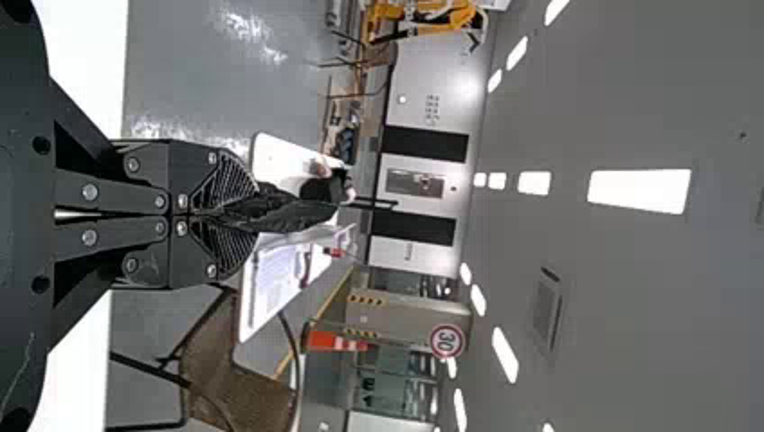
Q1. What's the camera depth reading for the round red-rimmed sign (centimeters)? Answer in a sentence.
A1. The round red-rimmed sign has a depth from the camera of 511 centimetres.

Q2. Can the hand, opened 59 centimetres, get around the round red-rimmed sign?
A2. Yes.

